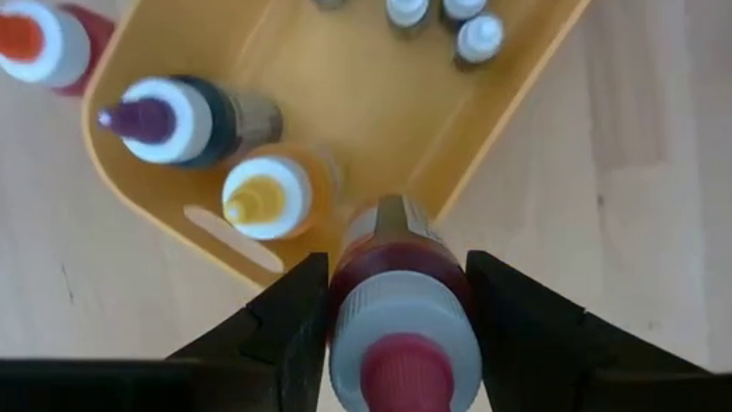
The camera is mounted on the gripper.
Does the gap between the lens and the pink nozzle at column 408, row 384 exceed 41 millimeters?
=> yes
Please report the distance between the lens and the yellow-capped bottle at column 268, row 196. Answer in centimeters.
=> Along the camera's viewing axis, the yellow-capped bottle at column 268, row 196 is 14.9 centimeters out.
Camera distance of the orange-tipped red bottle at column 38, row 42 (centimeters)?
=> Along the camera's viewing axis, the orange-tipped red bottle at column 38, row 42 is 14.5 centimeters out.
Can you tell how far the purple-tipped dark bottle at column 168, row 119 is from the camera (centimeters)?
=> The purple-tipped dark bottle at column 168, row 119 lies at roughly 14.4 centimeters from the camera.
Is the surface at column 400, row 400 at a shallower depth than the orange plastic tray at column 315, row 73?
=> yes
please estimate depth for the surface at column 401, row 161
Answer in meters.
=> Measured from the camera, the surface at column 401, row 161 is 0.243 meters away.
